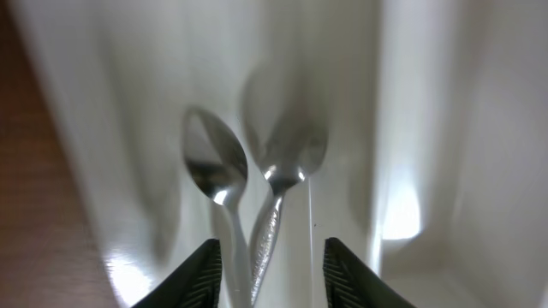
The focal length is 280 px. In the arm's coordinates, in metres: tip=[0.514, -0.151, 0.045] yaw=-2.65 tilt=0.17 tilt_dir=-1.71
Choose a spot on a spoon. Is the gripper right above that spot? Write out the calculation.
Spoon: pixel (216, 162)
Spot straight below the gripper: (264, 191)
Error right in the picture: about -0.023 m
Error up in the picture: about 0.017 m
Picture right, in the arm's axes = (cos(yaw), sin(yaw)) = (cos(-2.65), sin(-2.65)) = (-0.882, -0.472)
Picture up, in the arm's axes = (-sin(yaw), cos(yaw)) = (0.472, -0.882)
Move = error right * picture right + error up * picture up = -0.023 * (-0.882, -0.472) + 0.017 * (0.472, -0.882) = (0.028, -0.004) m
Target = tip + move = (0.514, -0.151) + (0.028, -0.004) = (0.542, -0.155) m
Length of the move = sqrt(0.028^2 + (-0.004)^2) = 0.028 m
Lined up (within 0.02 m)? 0.028 >= 0.02, so no
